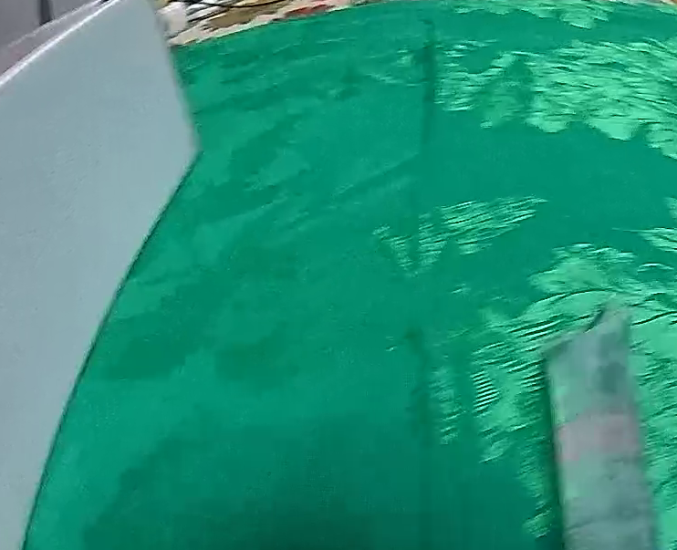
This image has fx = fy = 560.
Prompt: depth of the surface at (101,389)
[m] Answer in a sentence.
Response: The surface at (101,389) has a depth from the camera of 0.183 m.

Prompt: Between the surface at (229,434) and the surface at (143,232), which is at greater depth? Answer in a sentence.
Response: Between the surface at (229,434) and the surface at (143,232), the more distant from the lens is the surface at (143,232).

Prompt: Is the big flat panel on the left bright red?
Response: No, the panel on the left is a pale bluish-grey or white.

Prompt: Less than 0.3 m from the camera: is that where the green cloth seen at (328,272) is?
Response: Yes

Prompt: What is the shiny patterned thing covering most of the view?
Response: It looks like a green cloth with a glossy woven pattern.

Prompt: what is distance between the green cloth seen at (328,272) and the surface at (143,232)
[m] Answer in a sentence.
Response: The distance separating the green cloth seen at (328,272) and the surface at (143,232) is roughly 0.098 m.

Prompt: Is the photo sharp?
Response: No, it is rather soft, with visible blur on the object at the lower right.

